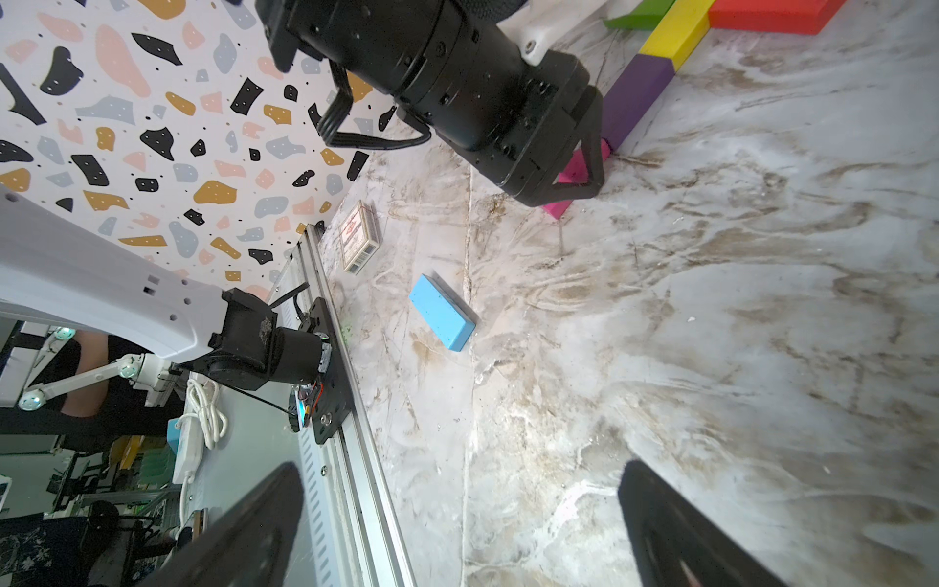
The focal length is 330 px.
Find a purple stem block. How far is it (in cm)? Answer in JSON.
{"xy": [647, 74], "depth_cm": 23.0}
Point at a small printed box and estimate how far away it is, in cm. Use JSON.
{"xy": [360, 233], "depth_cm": 44.8}
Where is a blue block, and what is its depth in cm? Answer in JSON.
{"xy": [441, 312], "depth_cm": 29.8}
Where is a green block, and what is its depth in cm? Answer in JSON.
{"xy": [640, 23], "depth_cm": 25.8}
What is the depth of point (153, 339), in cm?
30.3
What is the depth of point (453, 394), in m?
0.282
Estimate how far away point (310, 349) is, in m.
0.412
